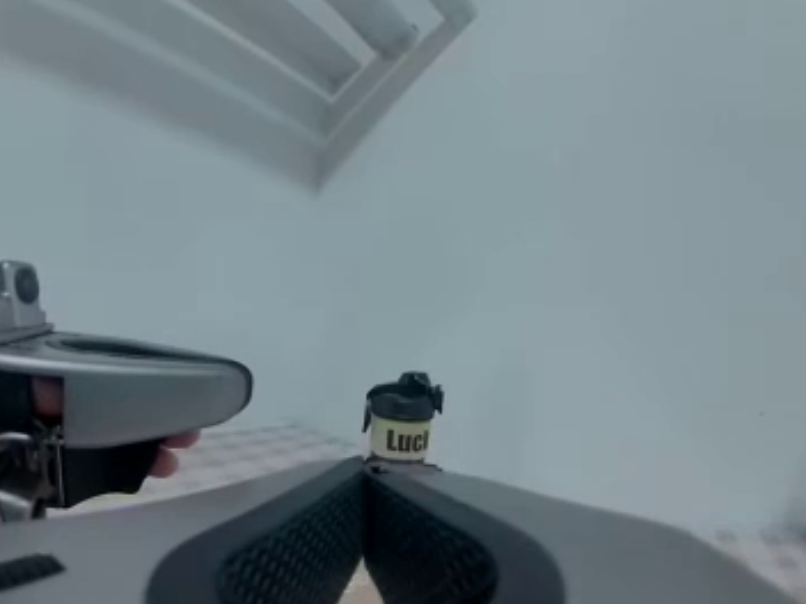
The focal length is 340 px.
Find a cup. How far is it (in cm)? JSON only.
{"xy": [404, 419], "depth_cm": 42.3}
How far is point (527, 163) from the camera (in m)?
0.635
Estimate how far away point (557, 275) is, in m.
0.568
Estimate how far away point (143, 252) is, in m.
0.683
